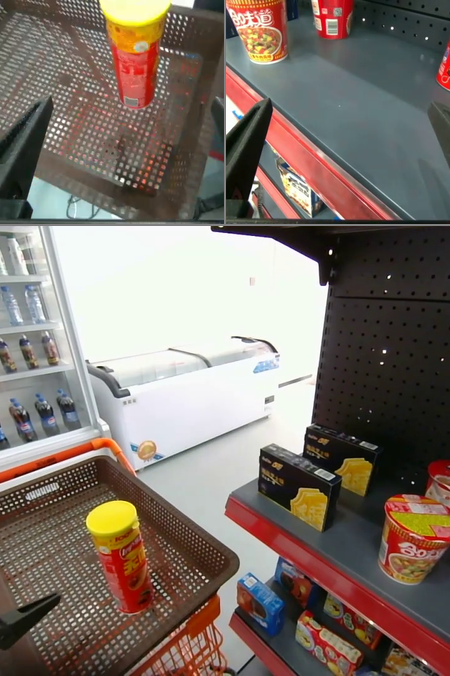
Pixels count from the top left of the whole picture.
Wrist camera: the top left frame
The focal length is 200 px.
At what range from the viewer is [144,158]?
0.334 meters

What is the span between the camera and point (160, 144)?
1.117ft

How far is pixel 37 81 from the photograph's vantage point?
0.418 m

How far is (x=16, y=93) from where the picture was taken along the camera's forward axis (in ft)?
1.357

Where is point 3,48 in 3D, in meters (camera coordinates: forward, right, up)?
(0.458, -0.242, 0.141)

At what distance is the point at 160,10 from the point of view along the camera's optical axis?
0.182 m

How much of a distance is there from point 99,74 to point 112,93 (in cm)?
5.2

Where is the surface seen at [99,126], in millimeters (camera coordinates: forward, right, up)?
(364, -21, -25)

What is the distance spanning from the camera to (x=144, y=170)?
327 millimetres

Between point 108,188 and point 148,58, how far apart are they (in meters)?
0.208

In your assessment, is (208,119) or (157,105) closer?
(208,119)

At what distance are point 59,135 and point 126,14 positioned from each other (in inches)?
9.79

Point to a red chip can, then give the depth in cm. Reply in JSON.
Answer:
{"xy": [135, 56], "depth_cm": 22.7}

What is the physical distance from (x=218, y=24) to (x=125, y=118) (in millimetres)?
225

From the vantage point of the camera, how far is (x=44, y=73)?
42.3 centimetres

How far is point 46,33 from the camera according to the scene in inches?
18.22

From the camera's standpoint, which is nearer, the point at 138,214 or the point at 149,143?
the point at 138,214
